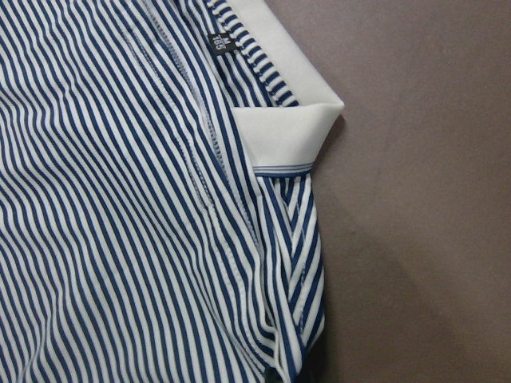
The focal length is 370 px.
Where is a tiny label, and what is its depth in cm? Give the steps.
Position in the image: (220, 41)
Endpoints: (212, 46), (230, 38)
Apparent size = √((230 − 212)² + (46 − 38)²) = 20 px
Actual size ≈ 1.2 cm
Distance = focal length × actual size ÷ apparent size = 370 × 1.2 ÷ 20 = 22.2 cm
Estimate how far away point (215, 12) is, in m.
0.226
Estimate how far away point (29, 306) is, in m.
0.223
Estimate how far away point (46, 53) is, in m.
0.247
